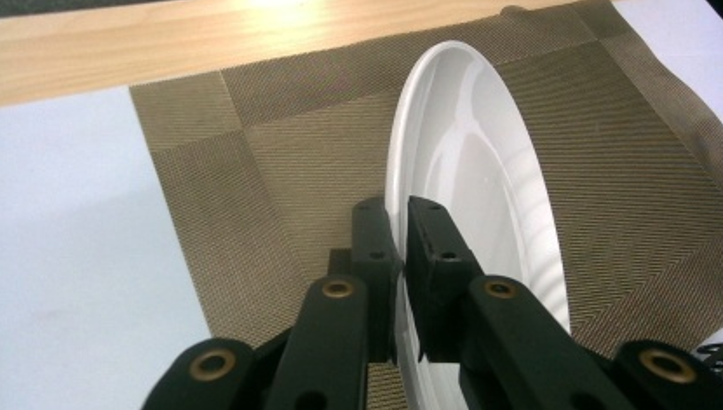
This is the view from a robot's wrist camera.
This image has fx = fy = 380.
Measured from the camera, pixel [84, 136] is 21 centimetres away.
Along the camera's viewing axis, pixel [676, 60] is 39 centimetres out.
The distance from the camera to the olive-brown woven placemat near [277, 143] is 24 centimetres.
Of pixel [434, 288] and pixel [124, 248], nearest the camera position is pixel [434, 288].
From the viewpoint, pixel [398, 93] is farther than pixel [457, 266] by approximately 20 centimetres.
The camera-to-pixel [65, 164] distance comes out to 21 centimetres.
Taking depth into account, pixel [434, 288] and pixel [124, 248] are 18 centimetres apart.
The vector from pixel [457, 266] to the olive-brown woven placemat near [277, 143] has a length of 19 centimetres.
